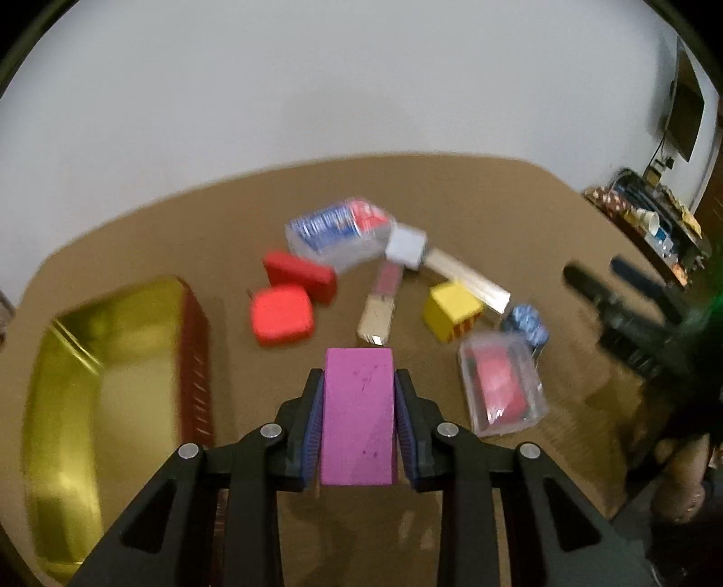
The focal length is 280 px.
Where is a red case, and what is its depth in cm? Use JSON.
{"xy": [284, 267], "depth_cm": 22.2}
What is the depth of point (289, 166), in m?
0.41
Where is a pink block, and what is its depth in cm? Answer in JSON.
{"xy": [357, 429], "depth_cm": 9.4}
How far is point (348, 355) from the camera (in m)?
0.11
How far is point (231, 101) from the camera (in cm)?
30.1
